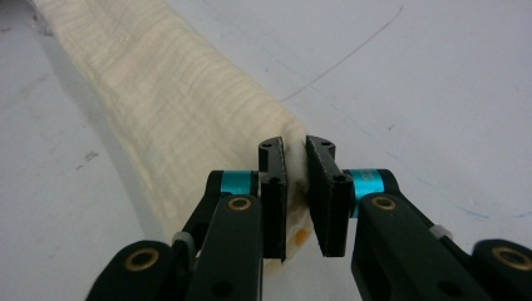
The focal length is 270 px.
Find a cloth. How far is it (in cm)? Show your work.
Location: (192, 116)
Opposite edges: (125, 149), (250, 79)
Size in pixels = sqrt((250 - 125)**2 + (149 - 79)**2) = 143 px
Physical size ~ 8.9 cm
Distance from the camera = focal length * physical size / size in pixels = 270 * 8.9 / 143 = 16.8 cm
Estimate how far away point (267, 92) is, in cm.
16.0
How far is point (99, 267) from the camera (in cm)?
14.3
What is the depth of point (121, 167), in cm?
16.8
